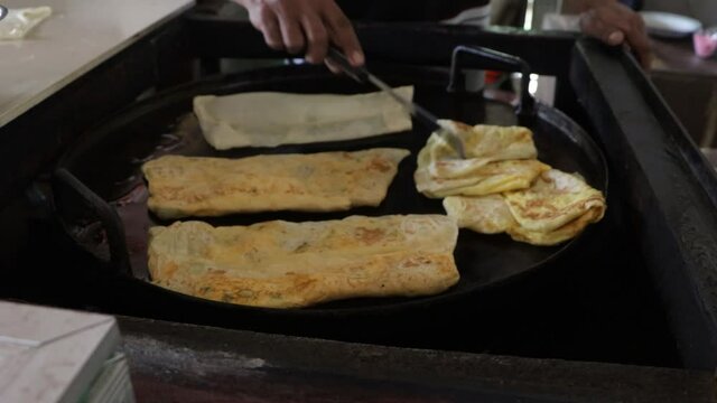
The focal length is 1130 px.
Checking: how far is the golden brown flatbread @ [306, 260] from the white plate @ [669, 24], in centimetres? Approximately 161.1 centimetres.
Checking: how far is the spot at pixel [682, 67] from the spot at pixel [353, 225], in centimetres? Approximately 132.9 centimetres.
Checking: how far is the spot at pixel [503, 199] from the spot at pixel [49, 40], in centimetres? Approximately 55.4 centimetres.
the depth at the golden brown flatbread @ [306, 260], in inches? Approximately 42.6 inches.
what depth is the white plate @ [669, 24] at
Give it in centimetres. Approximately 244.9 centimetres.
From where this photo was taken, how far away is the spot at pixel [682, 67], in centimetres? Approximately 225.7 centimetres.
